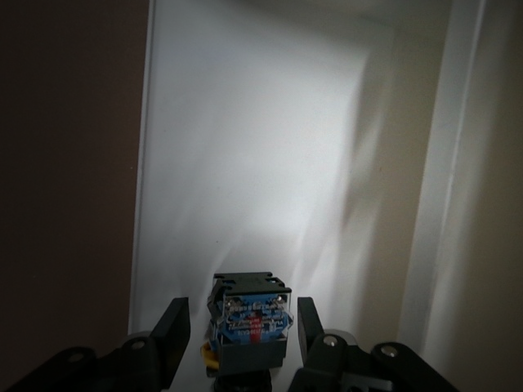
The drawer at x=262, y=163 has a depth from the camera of 0.165 m.
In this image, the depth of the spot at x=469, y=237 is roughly 0.152 m.
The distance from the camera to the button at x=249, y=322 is 0.146 m.
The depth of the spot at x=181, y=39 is 0.143 m.
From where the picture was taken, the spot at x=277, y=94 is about 0.162 m away.
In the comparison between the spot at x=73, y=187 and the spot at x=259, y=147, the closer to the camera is the spot at x=259, y=147.
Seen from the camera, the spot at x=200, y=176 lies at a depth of 0.156 m.
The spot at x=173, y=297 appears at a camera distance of 0.161 m.
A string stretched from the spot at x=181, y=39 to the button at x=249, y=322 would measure 0.134 m.
